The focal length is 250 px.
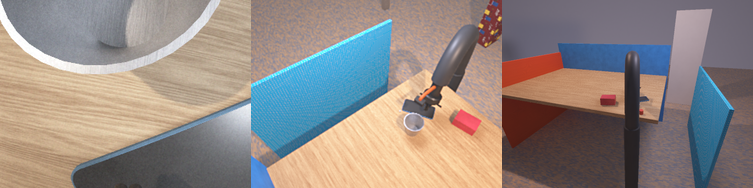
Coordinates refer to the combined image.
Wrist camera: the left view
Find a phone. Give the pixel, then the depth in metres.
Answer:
(195,168), 0.159 metres

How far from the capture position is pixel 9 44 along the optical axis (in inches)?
6.82

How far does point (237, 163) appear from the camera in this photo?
0.15m

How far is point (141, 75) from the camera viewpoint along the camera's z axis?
16.5 cm

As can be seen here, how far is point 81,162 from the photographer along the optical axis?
0.17m

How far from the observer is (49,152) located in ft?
0.58

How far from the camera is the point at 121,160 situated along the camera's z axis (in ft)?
0.54

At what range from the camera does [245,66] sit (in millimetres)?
157

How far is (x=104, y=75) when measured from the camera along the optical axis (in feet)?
0.55
